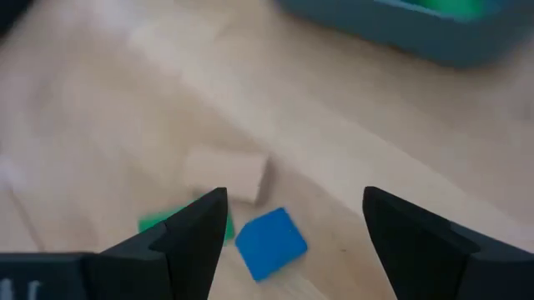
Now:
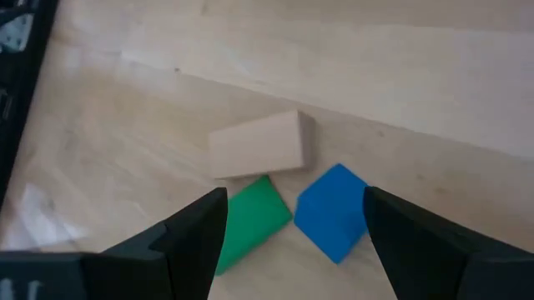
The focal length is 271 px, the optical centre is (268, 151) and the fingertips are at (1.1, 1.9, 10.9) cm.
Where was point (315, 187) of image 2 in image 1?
[259, 220]
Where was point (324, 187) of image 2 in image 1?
[266, 223]
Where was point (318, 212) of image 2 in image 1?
[255, 241]
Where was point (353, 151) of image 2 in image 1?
[296, 201]
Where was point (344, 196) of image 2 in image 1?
[278, 234]
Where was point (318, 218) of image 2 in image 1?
[254, 245]
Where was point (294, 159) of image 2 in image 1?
[250, 194]
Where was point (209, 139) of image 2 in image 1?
[189, 153]
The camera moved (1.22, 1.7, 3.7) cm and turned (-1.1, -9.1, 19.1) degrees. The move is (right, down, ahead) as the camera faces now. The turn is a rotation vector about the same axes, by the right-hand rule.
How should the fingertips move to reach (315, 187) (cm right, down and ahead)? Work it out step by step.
In image 1: (259, 220)
Lens distortion: small
With the camera's turn undone = (259, 220) rotated by (1.1, 9.1, -19.1) degrees = (324, 207)
Disparity in y = 207 - 187 = 20 px
Pixels from centre = 207 - 151 = 56 px
Depth = (focal length × move down - pixels from centre × move ahead) / disparity = (271 × 1.7 - 56 × 3.7) / 20 = (460.7 - 207.2) / 20 = 253.5 / 20 = 12.7 cm
Right of the camera = (x - centre x) × depth / focal length = (315 - 268) × 12.7 / 271 = 2.2 cm
Down from the camera = (y - centre y) × depth / focal length = (187 - 151) × 12.7 / 271 = 1.7 cm
Offset = (right, down, depth) - fingertips = (2.2, 1.7, 12.7) - (1.1, 1.9, 10.9) = (1.1, -0.2, 1.8) cm
Between the fingers? no
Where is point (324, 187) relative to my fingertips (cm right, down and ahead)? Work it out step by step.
In image 1: (266, 223)
Lens distortion: small
With the camera's turn undone = (266, 223) rotated by (1.1, 9.1, -19.1) degrees = (332, 208)
Disparity in y = 208 - 187 = 21 px
Pixels from centre = 208 - 151 = 57 px
Depth = (focal length × move down - pixels from centre × move ahead) / disparity = (271 × 1.7 - 57 × 3.7) / 21 = (460.7 - 210.9) / 21 = 249.8 / 21 = 11.9 cm
Right of the camera = (x - centre x) × depth / focal length = (324 - 268) × 11.9 / 271 = 2.5 cm
Down from the camera = (y - centre y) × depth / focal length = (187 - 151) × 11.9 / 271 = 1.6 cm
Offset = (right, down, depth) - fingertips = (2.5, 1.6, 11.9) - (1.1, 1.9, 10.9) = (1.4, -0.3, 1.0) cm
Between the fingers? maybe
